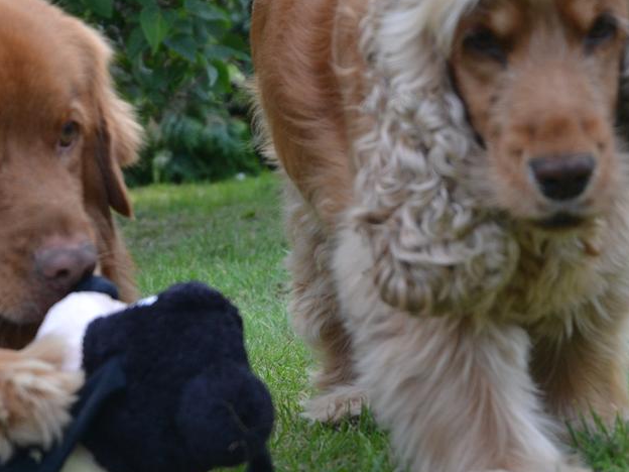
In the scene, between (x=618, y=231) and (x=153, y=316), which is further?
(x=618, y=231)

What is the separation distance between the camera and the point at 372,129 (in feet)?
11.2

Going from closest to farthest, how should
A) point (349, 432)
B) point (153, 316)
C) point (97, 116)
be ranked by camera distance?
point (153, 316)
point (97, 116)
point (349, 432)

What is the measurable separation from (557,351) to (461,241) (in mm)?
676

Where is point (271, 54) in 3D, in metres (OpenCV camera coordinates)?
(-0.13, -0.54, 4.46)

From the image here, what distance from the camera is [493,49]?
120 inches

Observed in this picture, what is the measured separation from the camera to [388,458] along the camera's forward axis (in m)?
3.68

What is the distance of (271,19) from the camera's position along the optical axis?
4.59 meters

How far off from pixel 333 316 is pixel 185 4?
6.44 ft

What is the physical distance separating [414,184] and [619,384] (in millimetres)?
882

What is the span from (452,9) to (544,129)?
318mm

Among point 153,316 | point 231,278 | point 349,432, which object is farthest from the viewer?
point 231,278

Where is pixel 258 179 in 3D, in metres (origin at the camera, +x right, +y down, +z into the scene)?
(-0.42, -0.43, 11.38)

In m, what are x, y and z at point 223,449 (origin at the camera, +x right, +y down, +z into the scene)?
(-0.17, 0.39, 2.73)

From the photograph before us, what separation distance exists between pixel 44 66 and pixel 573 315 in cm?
135

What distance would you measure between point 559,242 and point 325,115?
97 cm

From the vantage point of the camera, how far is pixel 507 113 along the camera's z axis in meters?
2.98

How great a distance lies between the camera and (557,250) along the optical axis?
3295 millimetres

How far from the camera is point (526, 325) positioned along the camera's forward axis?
3511mm

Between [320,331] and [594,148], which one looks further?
[320,331]

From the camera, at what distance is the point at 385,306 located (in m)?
3.50

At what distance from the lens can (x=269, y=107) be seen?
455 cm
